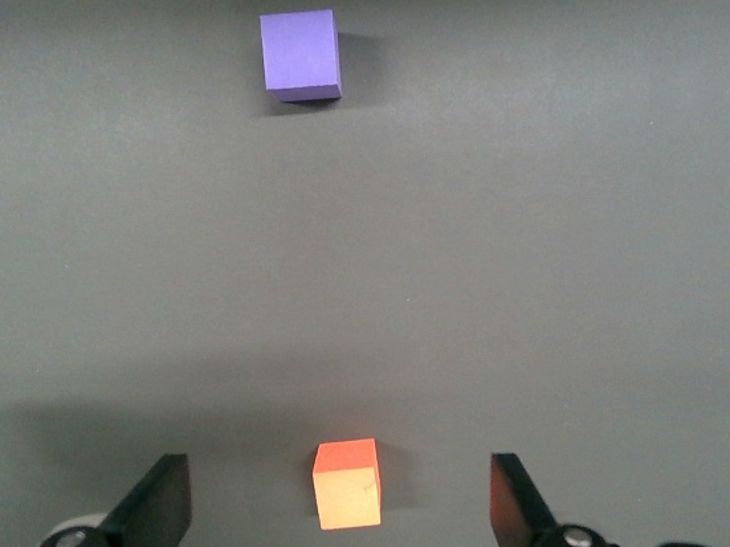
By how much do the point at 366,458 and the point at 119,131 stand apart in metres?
0.408

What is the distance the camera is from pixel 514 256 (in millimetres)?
517

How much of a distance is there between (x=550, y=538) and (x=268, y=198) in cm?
44.8

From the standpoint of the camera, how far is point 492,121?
49.9cm

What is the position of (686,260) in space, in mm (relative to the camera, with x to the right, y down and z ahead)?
(324, -13, 513)

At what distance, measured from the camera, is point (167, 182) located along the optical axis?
513 millimetres

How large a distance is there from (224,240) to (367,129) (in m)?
0.181

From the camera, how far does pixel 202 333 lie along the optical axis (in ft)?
1.755

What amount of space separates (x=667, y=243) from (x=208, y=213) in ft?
1.510

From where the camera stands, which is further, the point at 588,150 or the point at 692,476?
the point at 692,476

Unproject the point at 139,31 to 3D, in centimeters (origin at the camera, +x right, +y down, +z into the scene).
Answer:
(-21.5, -23.2, 49.3)

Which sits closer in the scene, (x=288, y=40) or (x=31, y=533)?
(x=288, y=40)

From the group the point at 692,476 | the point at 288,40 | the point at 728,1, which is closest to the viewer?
the point at 288,40

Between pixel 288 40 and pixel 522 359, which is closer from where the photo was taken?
pixel 288 40

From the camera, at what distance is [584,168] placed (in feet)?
1.650

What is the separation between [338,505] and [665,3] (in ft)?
1.865

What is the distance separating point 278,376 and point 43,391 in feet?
0.853

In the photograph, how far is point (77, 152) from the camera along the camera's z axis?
20.11 inches

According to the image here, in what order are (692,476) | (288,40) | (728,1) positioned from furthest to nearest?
(692,476) > (728,1) > (288,40)

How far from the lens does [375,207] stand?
513mm

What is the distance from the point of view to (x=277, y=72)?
44.0 cm

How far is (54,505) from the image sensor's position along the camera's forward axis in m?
0.568

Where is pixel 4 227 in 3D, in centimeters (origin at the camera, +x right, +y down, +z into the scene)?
(-37.0, -4.8, 52.3)
